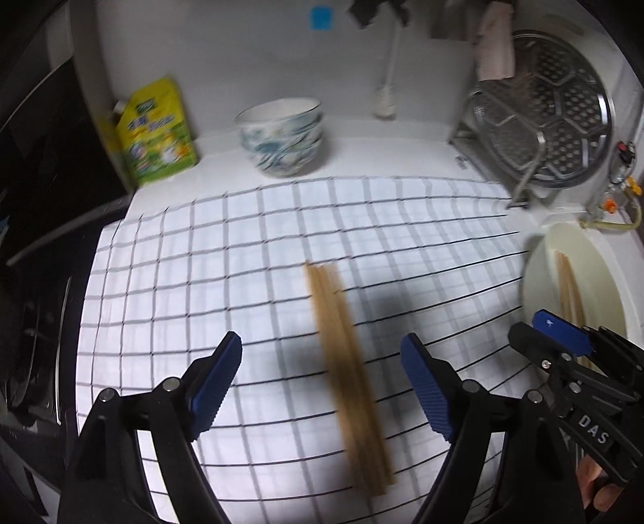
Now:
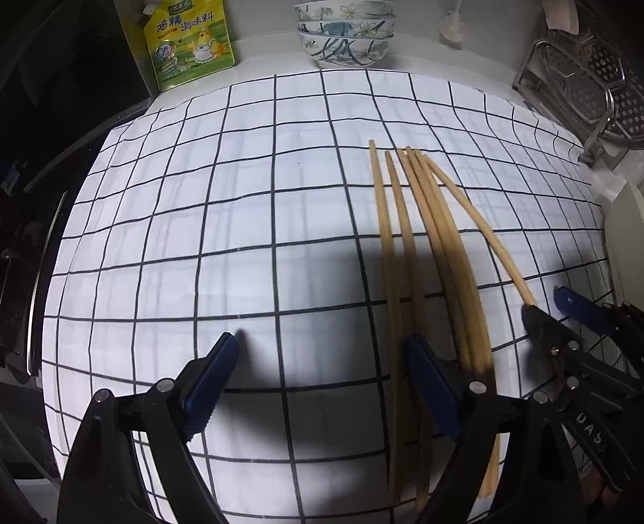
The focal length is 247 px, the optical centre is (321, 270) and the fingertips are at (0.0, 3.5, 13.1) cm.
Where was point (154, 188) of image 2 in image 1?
[149, 297]
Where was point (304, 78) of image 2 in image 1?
[247, 196]
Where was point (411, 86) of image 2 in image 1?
[331, 192]
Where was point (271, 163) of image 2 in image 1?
[226, 285]
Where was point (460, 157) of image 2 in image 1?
[365, 258]
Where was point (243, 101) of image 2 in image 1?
[204, 223]
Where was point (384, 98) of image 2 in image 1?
[306, 210]
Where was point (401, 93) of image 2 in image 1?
[322, 201]
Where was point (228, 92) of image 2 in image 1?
[192, 212]
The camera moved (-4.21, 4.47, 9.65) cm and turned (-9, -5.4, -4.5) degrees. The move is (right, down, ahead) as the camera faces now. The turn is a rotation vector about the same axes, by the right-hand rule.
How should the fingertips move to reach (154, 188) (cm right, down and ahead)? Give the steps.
Same point in image 1: (149, 297)
Lens distortion: too large to triangulate
Depth ≈ 15.7 cm
Right of the camera ≈ -13.4 cm
Down from the camera ≈ -6.6 cm
From the fingertips = (right, down, depth) − fingertips = (-13.4, -6.6, 15.7) − (0.0, 3.5, 13.1) = (-13.4, -10.1, 2.6) cm
Would the fingertips close on that exact spot? no
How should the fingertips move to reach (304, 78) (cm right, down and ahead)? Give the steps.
Same point in image 1: (247, 196)
Lens distortion: too large to triangulate
Depth ≈ 19.0 cm
Right of the camera ≈ -1.6 cm
Down from the camera ≈ -19.0 cm
From the fingertips = (right, down, depth) − fingertips = (-1.6, -19.0, 19.0) − (0.0, 3.5, 13.1) = (-1.6, -22.5, 5.9) cm
Would the fingertips close on that exact spot? no
